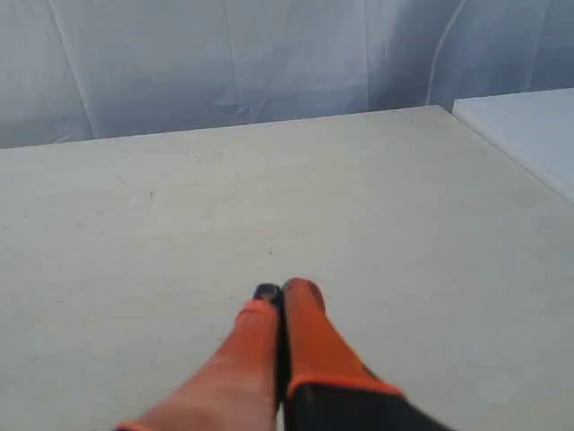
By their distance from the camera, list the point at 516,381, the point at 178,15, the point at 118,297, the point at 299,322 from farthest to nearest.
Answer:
the point at 178,15
the point at 118,297
the point at 516,381
the point at 299,322

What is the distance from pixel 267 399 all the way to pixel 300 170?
19.07 inches

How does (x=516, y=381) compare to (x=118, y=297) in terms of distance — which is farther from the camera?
(x=118, y=297)

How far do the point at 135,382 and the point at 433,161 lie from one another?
0.41m

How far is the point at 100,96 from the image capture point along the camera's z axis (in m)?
0.69

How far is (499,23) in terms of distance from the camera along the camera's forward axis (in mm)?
691

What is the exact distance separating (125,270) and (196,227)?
0.271 ft

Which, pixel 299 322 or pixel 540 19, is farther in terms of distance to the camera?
pixel 540 19

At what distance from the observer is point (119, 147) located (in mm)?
629

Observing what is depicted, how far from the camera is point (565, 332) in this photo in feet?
1.07

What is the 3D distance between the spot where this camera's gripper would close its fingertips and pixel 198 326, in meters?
0.25

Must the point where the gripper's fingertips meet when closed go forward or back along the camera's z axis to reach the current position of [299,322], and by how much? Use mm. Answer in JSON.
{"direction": "back", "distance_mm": 28}

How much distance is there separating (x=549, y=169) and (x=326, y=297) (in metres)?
0.31

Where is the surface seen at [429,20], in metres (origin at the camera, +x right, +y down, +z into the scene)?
(0.218, -0.267, 0.678)

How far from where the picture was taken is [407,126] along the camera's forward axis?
0.63 meters

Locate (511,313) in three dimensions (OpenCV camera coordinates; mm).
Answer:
(174, 91, 344)

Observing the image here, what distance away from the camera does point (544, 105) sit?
63.5 centimetres

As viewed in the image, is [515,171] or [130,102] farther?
[130,102]

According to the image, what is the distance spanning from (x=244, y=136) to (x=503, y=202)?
34.7cm

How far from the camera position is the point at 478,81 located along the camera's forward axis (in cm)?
73.7

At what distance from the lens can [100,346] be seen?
0.34 meters

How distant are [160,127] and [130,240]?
1.064 feet

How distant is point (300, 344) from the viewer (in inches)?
3.31

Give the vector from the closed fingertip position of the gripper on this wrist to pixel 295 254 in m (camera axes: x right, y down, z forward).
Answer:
(0.010, 0.023, 0.295)

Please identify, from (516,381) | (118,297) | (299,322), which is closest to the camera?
(299,322)

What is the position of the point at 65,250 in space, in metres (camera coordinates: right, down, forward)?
(-0.217, 0.054, 0.439)

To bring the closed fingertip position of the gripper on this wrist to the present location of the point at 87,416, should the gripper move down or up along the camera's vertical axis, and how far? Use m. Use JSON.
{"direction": "down", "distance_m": 0.112}
